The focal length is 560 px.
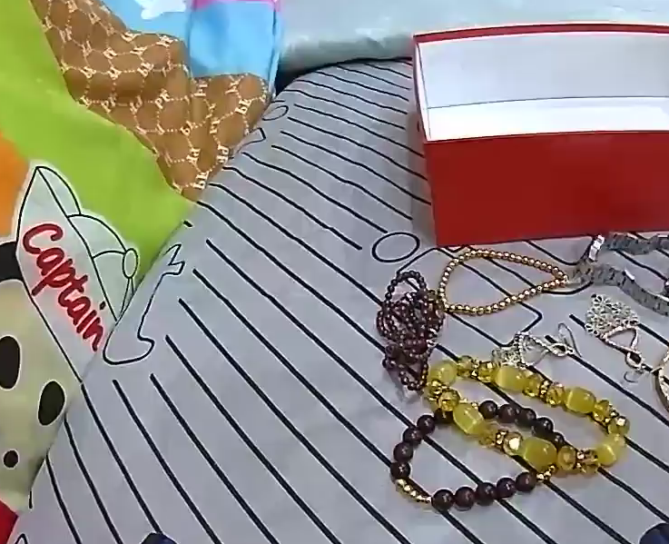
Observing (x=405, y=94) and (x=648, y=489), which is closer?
(x=648, y=489)

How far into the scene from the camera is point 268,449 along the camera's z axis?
0.231 meters

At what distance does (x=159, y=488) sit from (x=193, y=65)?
0.432m

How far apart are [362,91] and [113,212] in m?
0.246

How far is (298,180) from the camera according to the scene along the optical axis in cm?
38.2

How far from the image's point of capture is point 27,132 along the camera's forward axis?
0.944 ft

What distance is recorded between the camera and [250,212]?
1.202 ft

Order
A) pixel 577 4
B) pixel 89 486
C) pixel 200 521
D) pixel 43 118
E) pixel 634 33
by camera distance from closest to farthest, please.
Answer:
pixel 200 521 → pixel 89 486 → pixel 43 118 → pixel 634 33 → pixel 577 4

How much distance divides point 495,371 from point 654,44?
0.318 m

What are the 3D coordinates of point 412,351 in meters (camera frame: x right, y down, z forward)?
(0.035, 0.035, 0.249)

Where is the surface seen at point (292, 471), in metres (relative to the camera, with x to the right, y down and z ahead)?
(-0.018, 0.082, 0.220)

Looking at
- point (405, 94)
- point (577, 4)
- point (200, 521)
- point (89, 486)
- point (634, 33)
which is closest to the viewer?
point (200, 521)

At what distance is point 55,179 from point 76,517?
0.187 m

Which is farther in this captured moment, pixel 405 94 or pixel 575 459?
pixel 405 94

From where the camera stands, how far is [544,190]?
267 millimetres

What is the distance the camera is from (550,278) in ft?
0.874

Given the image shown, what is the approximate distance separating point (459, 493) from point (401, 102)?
13.42 inches

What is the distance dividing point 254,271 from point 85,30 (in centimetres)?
28.6

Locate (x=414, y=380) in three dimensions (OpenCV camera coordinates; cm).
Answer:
(3.4, 4.7, 23.5)

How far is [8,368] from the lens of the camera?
25.2cm

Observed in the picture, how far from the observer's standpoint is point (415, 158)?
37.5 cm

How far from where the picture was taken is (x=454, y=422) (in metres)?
0.221

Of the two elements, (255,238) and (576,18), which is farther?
(576,18)
